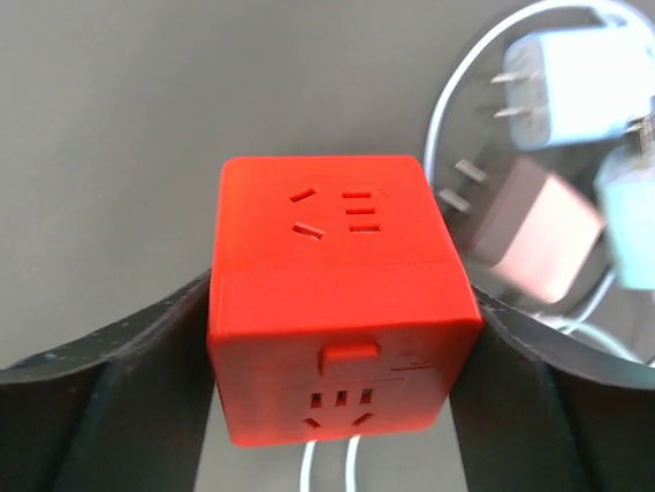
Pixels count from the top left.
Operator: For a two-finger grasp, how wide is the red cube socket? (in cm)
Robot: Around 5.7 cm.
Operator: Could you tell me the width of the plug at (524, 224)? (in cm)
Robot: Around 5.0 cm.
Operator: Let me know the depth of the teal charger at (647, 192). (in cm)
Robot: Around 15.1 cm.
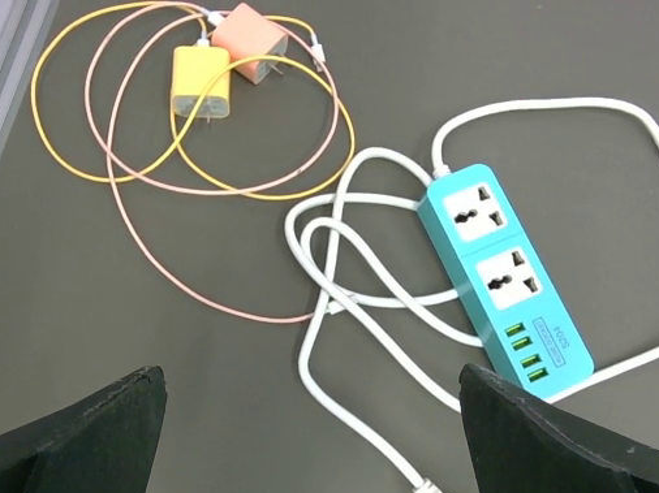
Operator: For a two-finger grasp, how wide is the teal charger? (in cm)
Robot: Around 5.6 cm.
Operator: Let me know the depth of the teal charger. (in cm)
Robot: Around 32.4 cm.
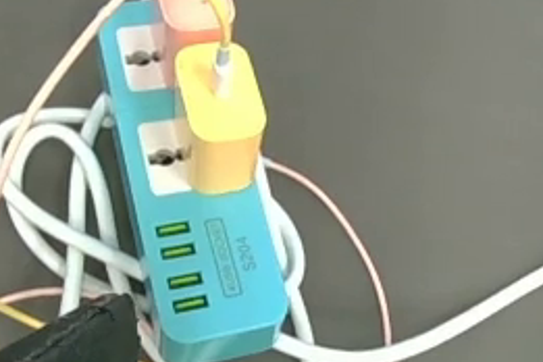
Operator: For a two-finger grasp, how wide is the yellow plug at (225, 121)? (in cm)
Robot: Around 2.8 cm.
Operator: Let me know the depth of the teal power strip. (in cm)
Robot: Around 31.2 cm.
